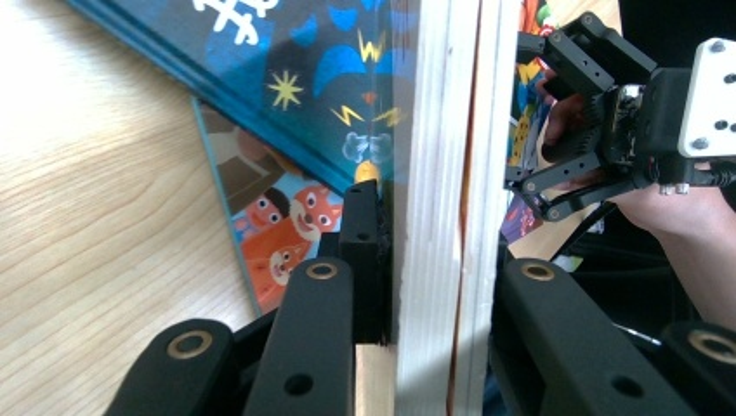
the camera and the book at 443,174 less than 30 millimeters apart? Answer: nope
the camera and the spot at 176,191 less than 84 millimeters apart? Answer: nope
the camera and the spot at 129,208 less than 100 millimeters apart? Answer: nope
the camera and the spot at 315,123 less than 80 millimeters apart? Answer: nope
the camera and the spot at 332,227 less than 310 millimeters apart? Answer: yep
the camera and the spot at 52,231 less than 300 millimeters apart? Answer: yep
